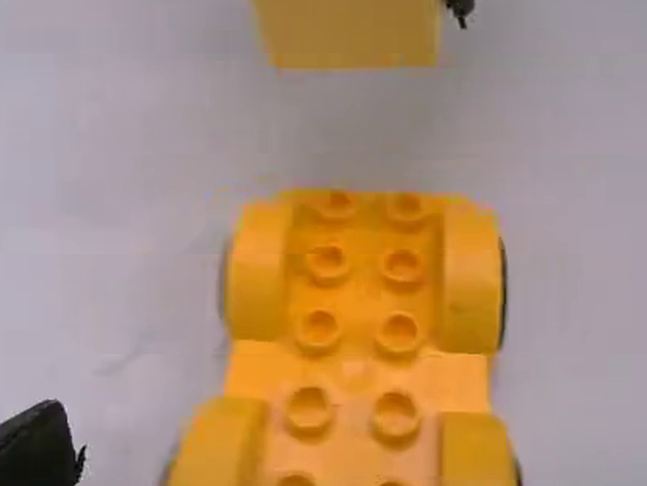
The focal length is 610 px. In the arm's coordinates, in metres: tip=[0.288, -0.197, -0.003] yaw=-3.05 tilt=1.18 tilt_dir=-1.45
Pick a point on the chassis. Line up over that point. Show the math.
Chassis: at (357, 377)
Spot straight below the gripper: (378, 463)
Offset right in the picture ≈ -0.004 m
Offset up in the picture ≈ 0.016 m
Picture right, in the arm's axes = (cos(yaw), sin(yaw)) = (cos(-3.05), sin(-3.05)) = (-0.996, -0.091)
Picture up, in the arm's axes = (-sin(yaw), cos(yaw)) = (0.091, -0.996)
Move = offset right × picture right + offset up × picture up = -0.004 × (-0.996, -0.091) + 0.016 × (0.091, -0.996) = (0.005, -0.016) m
New position = tip + move = (0.288, -0.197) + (0.005, -0.016) = (0.293, -0.213) m
Length of the move = √(0.005² + (-0.016)²) = 0.017 m
Lined up already (within 0.02 m)? 0.017 < 0.02, so yes
